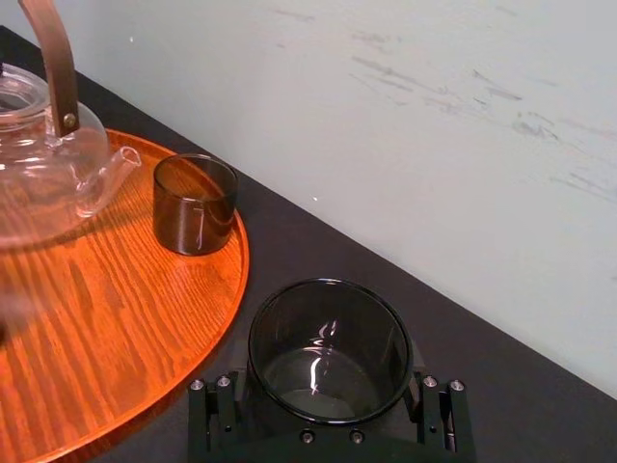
(1) Which is farther from the spot the photo was taken from, point (85, 231) or point (180, 348)? Answer in a sentence.
Solution: Between point (180, 348) and point (85, 231), the one that lies farther from the camera is point (85, 231).
(2) What's the camera's distance to point (61, 311) (mm)? Answer in a sentence.
Solution: Point (61, 311) appears at a camera distance of 249 millimeters.
(3) Distance of point (601, 253) from the lens (mm)? Answer in a sentence.
Solution: The estimated depth of point (601, 253) from the camera is 295 millimeters.
(4) Which one is closer up, point (474, 434) or point (323, 347)? Answer in a sentence.
Solution: Weighing point (474, 434) against point (323, 347) for camera distance, the nearer is point (323, 347).
(5) What's the depth to point (277, 356) (mm)? Answer in a sentence.
Solution: Judging by eye, point (277, 356) is 186 millimeters from the camera.
(6) How far is it from point (474, 434) over to point (323, 347) (mm)? Answer in a sentence.
Solution: In the real scene, point (474, 434) and point (323, 347) are separated by 156 millimeters, point to point.
(7) For the log: distance between point (180, 348) and point (61, 311) (mm)? Answer in a sentence.
Solution: The distance separating point (180, 348) and point (61, 311) is roughly 83 millimeters.
(8) How far is point (601, 253) to point (85, 231) (mm)? Answer in a sentence.
Solution: The direct distance between point (601, 253) and point (85, 231) works out to 412 millimeters.
